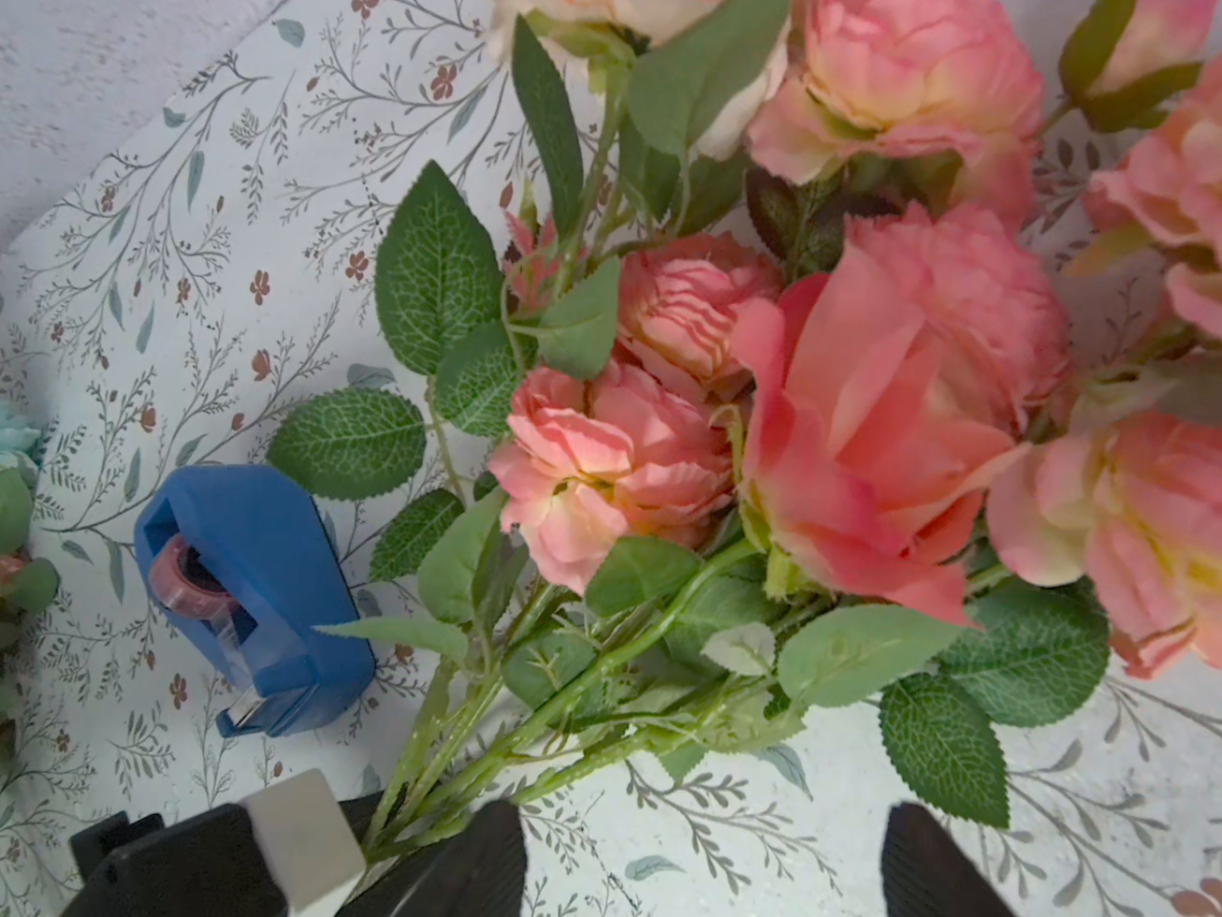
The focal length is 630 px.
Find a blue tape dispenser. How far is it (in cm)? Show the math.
Pixel: (234, 548)
Edge pixels: (197, 466), (306, 729)
Span in pixels = sqrt((306 - 197)^2 + (729 - 466)^2) = 285 px
True span: about 12.0 cm
Depth = focal length * true span / span in pixels = 630 * 12.0 / 285 = 26.5 cm
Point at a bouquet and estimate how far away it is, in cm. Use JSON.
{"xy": [820, 392], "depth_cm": 13.0}
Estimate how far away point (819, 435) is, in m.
0.130
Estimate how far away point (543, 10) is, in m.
0.151
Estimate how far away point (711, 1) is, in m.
0.145
